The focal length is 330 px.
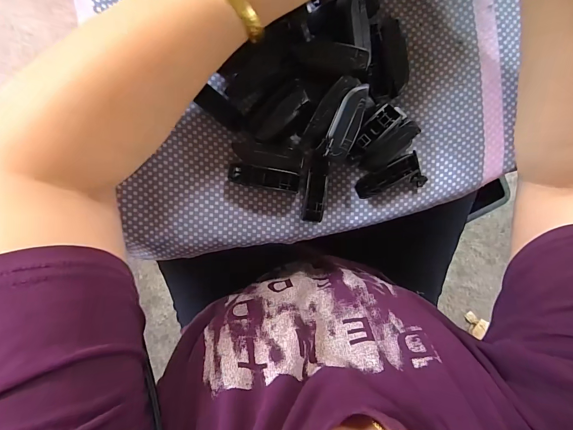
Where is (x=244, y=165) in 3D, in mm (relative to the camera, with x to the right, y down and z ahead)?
(-33, -39, 258)

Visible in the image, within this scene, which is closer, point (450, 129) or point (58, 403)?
point (58, 403)

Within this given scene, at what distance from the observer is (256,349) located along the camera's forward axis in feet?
0.745

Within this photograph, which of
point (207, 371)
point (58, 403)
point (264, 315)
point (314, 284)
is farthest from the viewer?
point (314, 284)

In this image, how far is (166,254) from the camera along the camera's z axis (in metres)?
0.282

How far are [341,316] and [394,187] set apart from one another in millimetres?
119

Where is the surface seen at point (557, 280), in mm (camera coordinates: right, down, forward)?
(184, 44, 211)

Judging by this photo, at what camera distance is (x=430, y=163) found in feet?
0.904

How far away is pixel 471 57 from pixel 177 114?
24.1 centimetres

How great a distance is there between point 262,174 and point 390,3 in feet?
0.567

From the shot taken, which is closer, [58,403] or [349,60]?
[58,403]

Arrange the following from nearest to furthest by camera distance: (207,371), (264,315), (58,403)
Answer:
(58,403), (207,371), (264,315)

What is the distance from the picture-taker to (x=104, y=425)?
15.0 centimetres

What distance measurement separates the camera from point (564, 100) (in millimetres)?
216

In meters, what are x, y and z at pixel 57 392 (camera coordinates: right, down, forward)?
(-0.099, 0.077, 0.147)

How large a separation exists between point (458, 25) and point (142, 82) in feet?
0.824

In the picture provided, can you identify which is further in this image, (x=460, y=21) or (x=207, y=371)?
(x=460, y=21)

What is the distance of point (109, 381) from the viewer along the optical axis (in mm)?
161

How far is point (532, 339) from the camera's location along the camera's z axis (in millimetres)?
203

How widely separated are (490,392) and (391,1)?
29.4 centimetres

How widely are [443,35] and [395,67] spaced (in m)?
0.060

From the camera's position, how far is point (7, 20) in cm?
24.3

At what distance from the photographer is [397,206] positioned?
0.278 meters
